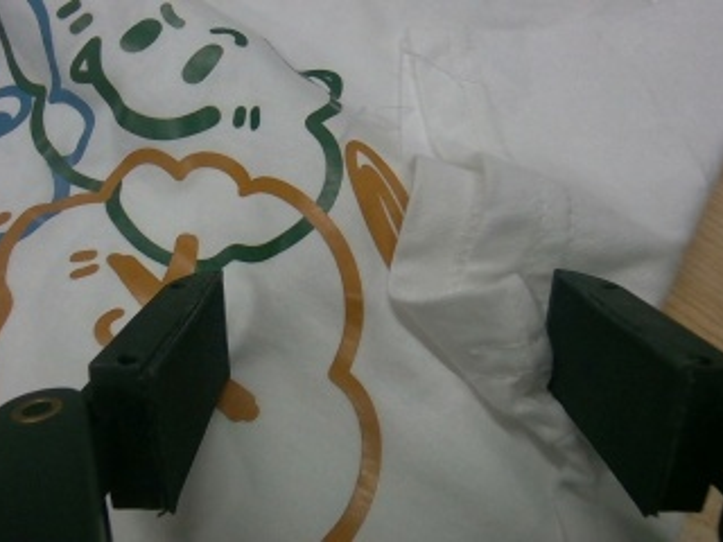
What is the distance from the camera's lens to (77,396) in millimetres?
65

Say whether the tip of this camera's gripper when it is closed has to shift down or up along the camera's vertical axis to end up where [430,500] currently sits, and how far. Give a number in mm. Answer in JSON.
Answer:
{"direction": "down", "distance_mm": 33}

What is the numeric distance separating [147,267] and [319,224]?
0.042 metres

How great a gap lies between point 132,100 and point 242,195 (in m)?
0.059

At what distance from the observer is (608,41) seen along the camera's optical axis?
6.67 inches

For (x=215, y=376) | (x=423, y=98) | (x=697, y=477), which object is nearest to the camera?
(x=697, y=477)

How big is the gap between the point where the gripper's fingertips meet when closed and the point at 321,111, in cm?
6.4

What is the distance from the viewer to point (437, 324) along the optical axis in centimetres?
9.8

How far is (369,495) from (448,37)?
5.95 inches

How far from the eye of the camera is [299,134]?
13.7cm

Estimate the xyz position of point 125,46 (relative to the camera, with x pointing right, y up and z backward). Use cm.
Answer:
(-7.8, 7.5, -15.9)

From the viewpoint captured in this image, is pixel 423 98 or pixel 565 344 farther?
pixel 423 98

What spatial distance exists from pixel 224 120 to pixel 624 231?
10.9cm

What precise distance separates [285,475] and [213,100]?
0.111m

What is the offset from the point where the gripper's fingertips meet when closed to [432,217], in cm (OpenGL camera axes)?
(1.2, 1.8, 0.0)

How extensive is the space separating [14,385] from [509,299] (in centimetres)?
10.1

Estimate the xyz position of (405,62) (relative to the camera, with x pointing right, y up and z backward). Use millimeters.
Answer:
(15, 71, -166)

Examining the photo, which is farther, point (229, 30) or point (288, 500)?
point (229, 30)

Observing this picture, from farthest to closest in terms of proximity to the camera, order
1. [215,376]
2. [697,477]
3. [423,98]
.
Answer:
1. [423,98]
2. [215,376]
3. [697,477]

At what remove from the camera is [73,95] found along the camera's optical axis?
0.157 m

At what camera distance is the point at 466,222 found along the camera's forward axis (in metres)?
0.111

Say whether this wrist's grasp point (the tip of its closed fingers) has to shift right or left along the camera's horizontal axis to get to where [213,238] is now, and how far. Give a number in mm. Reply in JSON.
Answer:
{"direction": "left", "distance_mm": 41}

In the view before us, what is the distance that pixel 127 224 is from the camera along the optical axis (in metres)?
0.124

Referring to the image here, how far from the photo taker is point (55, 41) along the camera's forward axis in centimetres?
16.2

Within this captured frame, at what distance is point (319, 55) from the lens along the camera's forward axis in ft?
0.553

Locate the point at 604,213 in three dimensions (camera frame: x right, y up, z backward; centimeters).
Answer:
(5.6, 1.3, -11.4)

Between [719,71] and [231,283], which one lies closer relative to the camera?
[231,283]
